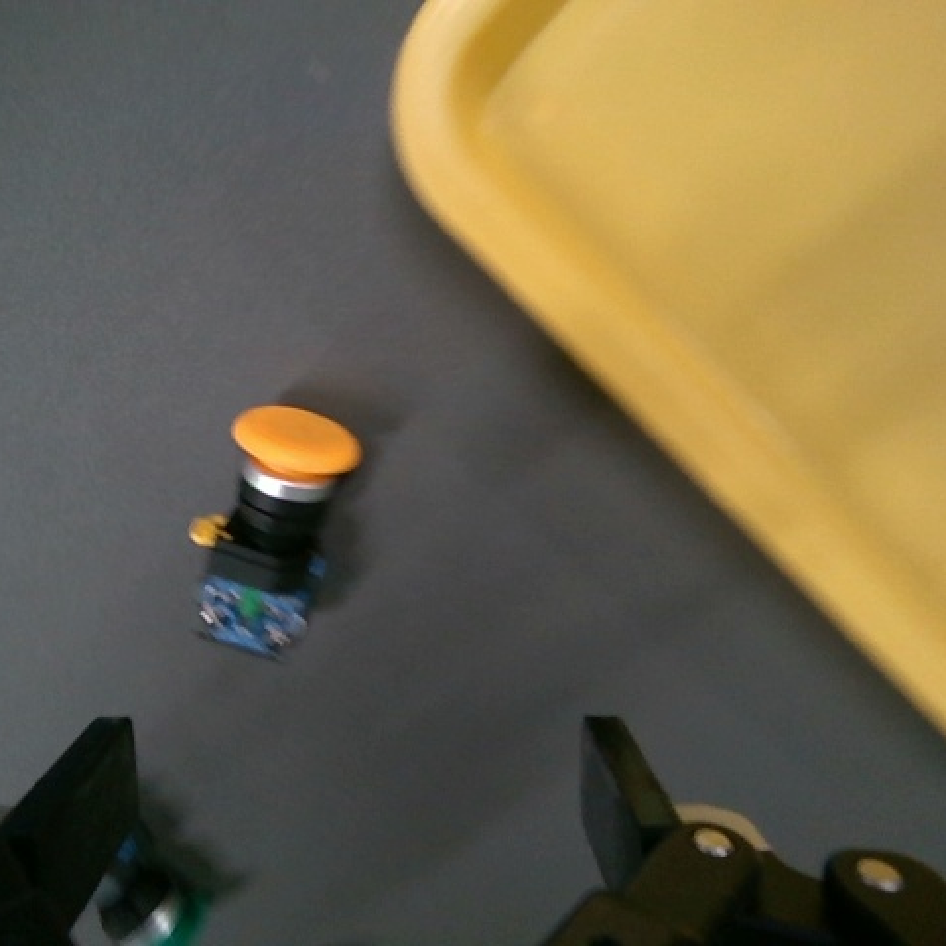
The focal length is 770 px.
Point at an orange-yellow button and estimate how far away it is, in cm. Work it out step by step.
Location: (298, 444)
Opposite edges: (237, 443), (357, 443)
Apparent size = 357 - 237 = 120 px
Real size ≈ 3.7 cm
Depth = focal length × real size / apparent size = 770 × 3.7 / 120 = 23.7 cm
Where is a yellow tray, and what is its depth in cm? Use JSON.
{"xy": [749, 202], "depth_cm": 22.0}
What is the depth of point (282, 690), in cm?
28.9
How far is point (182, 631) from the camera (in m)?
0.284
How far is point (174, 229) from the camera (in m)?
0.236
